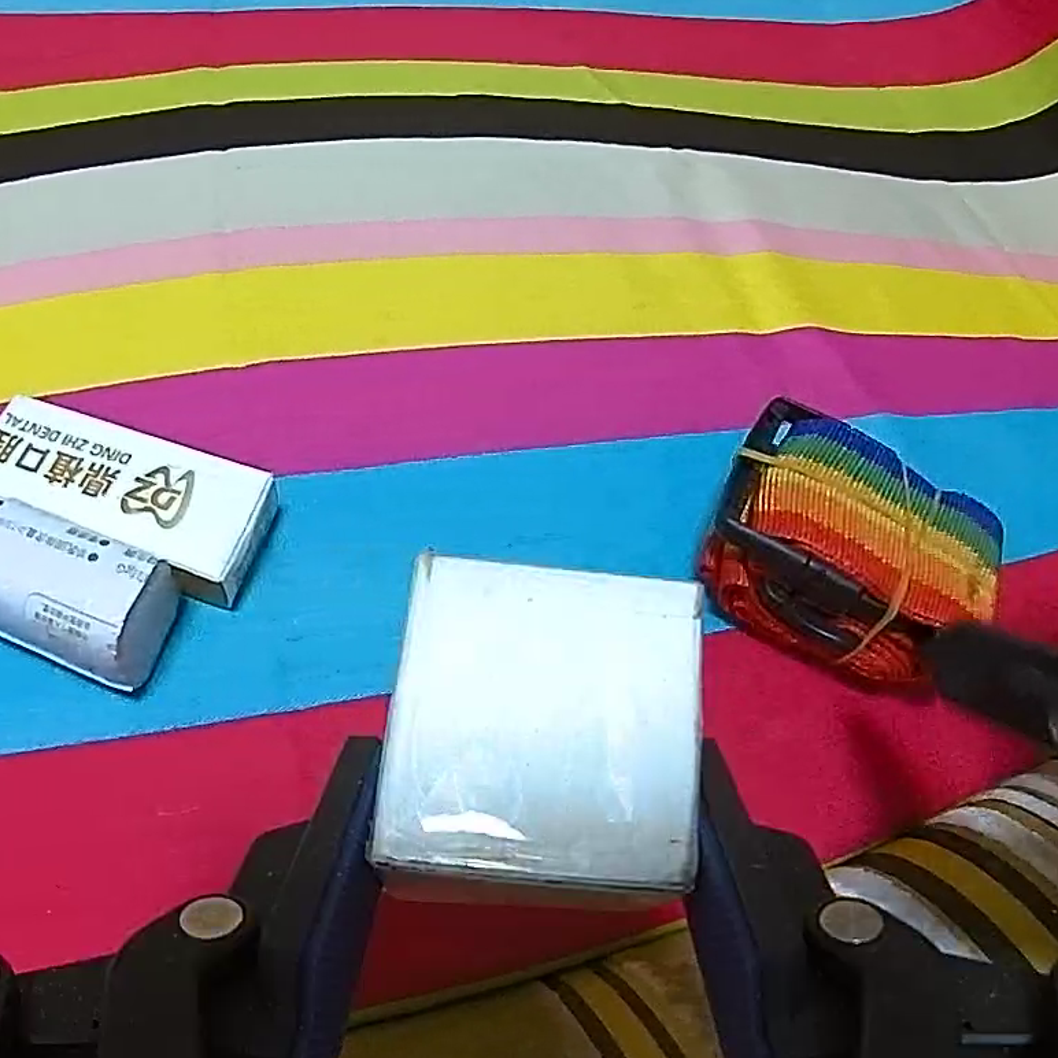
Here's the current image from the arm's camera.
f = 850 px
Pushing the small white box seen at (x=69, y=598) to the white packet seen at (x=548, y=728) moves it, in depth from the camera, closer
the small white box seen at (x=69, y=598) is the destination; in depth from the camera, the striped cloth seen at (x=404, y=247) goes closer
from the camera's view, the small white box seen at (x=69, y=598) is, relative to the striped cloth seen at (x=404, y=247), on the left.
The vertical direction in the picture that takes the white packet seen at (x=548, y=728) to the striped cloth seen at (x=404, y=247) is up.
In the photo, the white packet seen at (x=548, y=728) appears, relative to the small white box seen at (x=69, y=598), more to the right.
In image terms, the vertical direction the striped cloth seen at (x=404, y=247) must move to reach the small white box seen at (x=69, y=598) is down.
